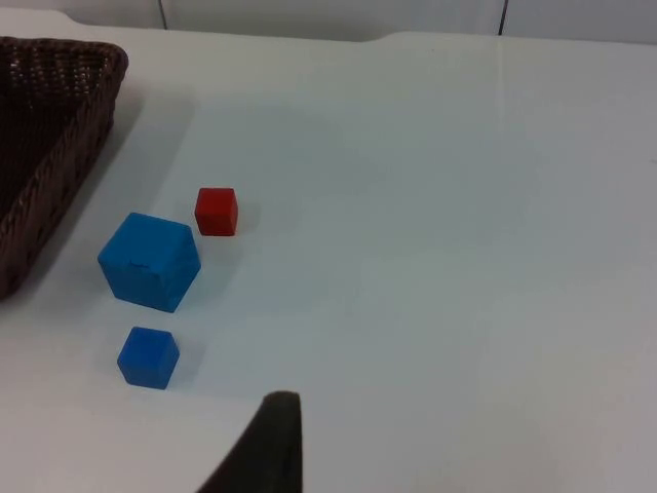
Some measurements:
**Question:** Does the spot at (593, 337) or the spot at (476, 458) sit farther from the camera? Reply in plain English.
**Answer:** That would be the spot at (593, 337).

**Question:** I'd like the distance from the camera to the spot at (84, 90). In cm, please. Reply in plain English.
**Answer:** 61.7 centimeters.

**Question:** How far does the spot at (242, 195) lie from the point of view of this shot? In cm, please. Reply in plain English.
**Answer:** The spot at (242, 195) sits about 57.3 centimeters away.

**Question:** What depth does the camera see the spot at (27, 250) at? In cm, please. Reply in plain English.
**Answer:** The spot at (27, 250) sits about 47.7 centimeters away.

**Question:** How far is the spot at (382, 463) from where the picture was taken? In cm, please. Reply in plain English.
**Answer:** The camera is 40.7 centimeters from the spot at (382, 463).

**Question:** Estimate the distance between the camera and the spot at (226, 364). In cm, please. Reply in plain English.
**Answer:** Roughly 45.6 centimeters from the viewpoint.

